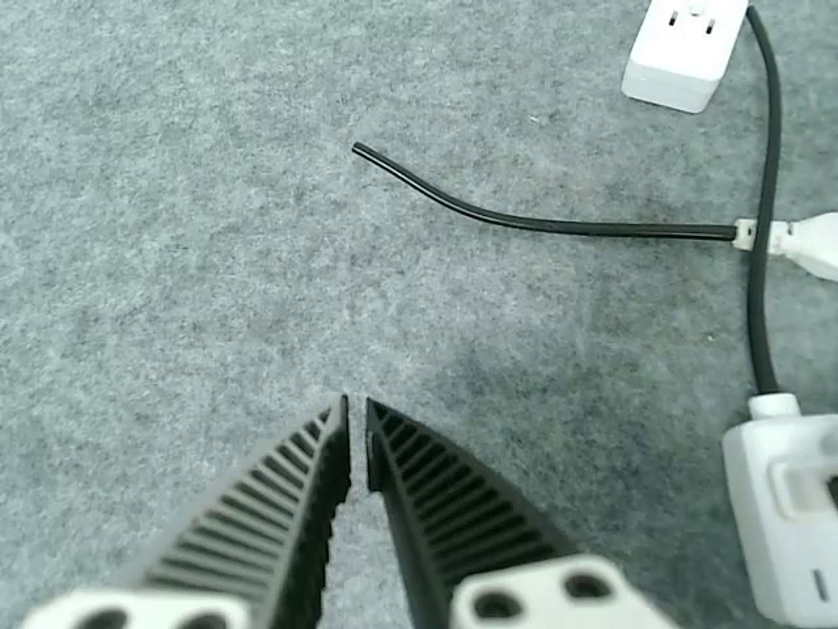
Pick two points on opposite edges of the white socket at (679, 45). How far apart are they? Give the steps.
Physical span ≈ 3.0 cm
Edges: (638, 32), (728, 62)
Apparent span = √((728 - 638)² + (62 - 32)²) = 95 px
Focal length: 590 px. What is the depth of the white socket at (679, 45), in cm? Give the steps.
Depth = focal length · physical span / apparent span = 590 · 3.0 / 95 = 18.6 cm
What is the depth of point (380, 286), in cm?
20.1
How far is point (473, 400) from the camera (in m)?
0.184
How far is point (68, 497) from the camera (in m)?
0.192
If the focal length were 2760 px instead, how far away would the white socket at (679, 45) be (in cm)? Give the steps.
Depth = focal length · physical span / apparent span = 2760 · 3.0 / 95 = 87.2 cm
